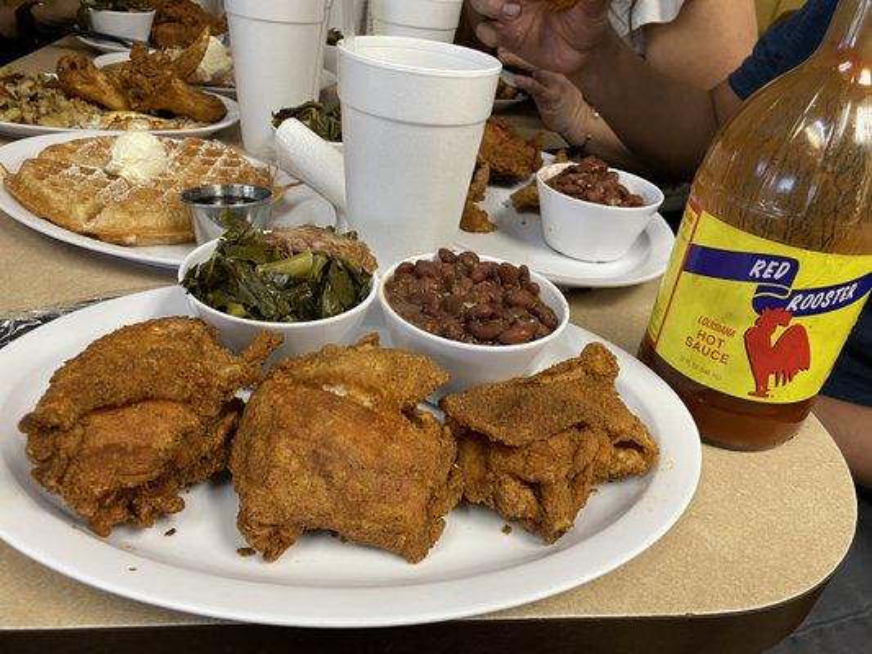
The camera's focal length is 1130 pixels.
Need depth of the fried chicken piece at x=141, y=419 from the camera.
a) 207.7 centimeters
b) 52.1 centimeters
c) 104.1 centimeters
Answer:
b
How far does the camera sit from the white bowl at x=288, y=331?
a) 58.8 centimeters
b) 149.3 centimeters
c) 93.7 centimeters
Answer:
a
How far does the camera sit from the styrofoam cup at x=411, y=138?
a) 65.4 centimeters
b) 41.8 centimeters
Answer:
a
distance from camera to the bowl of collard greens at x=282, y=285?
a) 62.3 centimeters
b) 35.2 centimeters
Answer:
a
